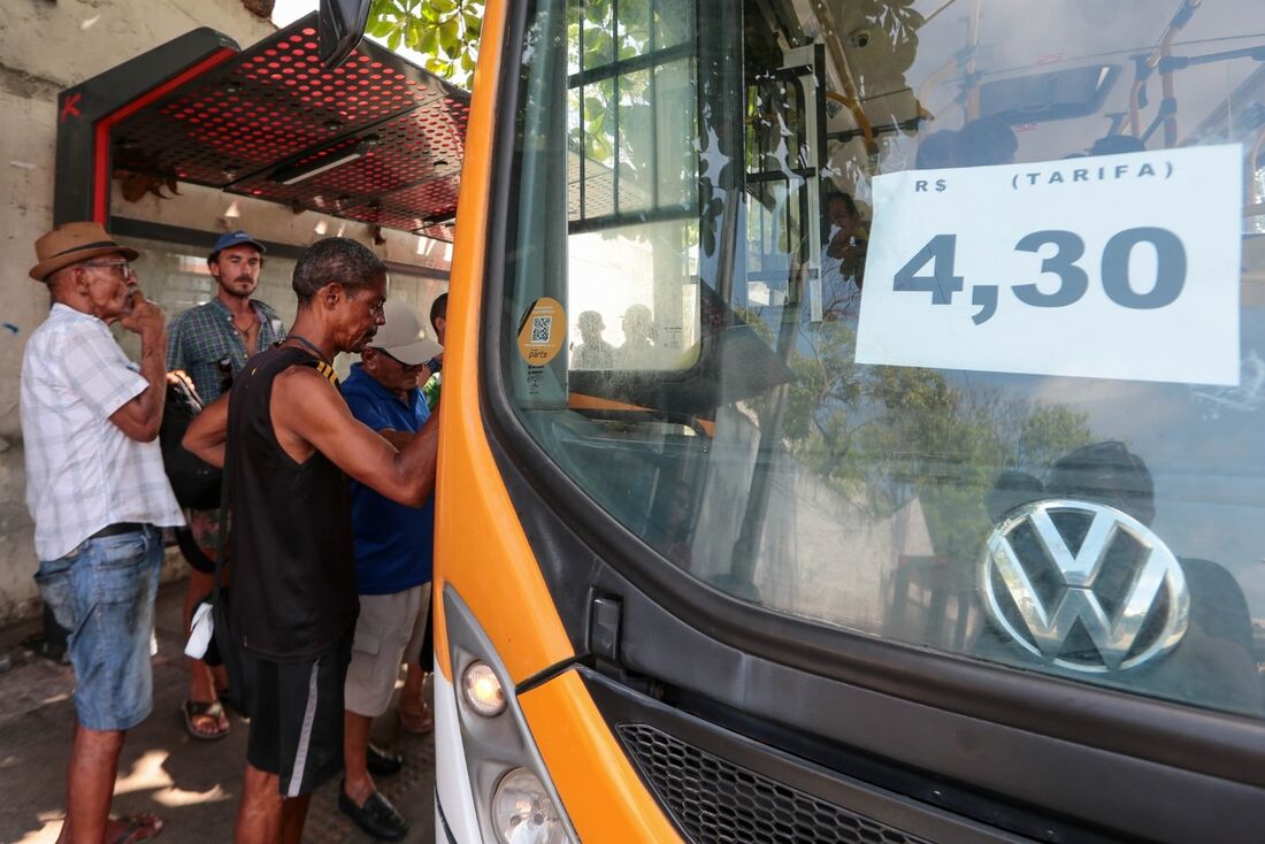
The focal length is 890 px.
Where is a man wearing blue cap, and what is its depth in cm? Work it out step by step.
Position in the image: (213, 375)
Opposite edges: (193, 735), (231, 235)
Size in the image = √((231 - 193)² + (735 - 235)²) = 501 px
Actual size ≈ 184.4 cm
Depth = focal length × actual size / size in the image = 890 × 184.4 / 501 = 327.6 cm
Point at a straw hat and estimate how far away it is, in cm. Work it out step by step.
Position in the image: (74, 247)
Opposite edges: (36, 255), (135, 250)
Size in the image = √((135 - 36)² + (255 - 250)²) = 99 px
Actual size ≈ 25.1 cm
Depth = focal length × actual size / size in the image = 890 × 25.1 / 99 = 225.6 cm
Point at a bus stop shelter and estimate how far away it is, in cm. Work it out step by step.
Position in the image: (269, 130)
Opposite edges: (61, 119), (464, 142)
Size in the image = √((464 - 61)² + (142 - 119)²) = 404 px
Actual size ≈ 147.8 cm
Depth = focal length × actual size / size in the image = 890 × 147.8 / 404 = 325.6 cm
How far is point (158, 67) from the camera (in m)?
2.86
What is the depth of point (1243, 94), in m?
1.08
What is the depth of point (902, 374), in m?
1.20
